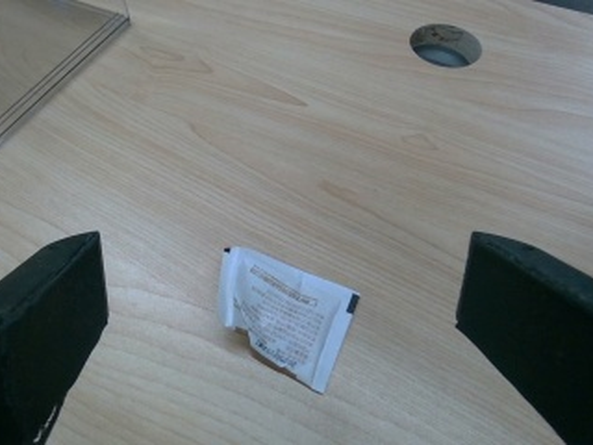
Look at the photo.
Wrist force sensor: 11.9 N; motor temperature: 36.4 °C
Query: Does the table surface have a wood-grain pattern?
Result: Yes, it does.
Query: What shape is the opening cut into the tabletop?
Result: The opening is round.
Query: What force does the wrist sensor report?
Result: 11.9 N
Query: What's the minimum gripper opening that fits around the single white sachet at x=286, y=314?
Result: 6.0 centimetres.
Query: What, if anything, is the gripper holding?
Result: The gripper isn't holding anything; its jaws are open.
Query: From the camera, how far is the single white sachet at x=286, y=314?
Result: 18.4 centimetres.
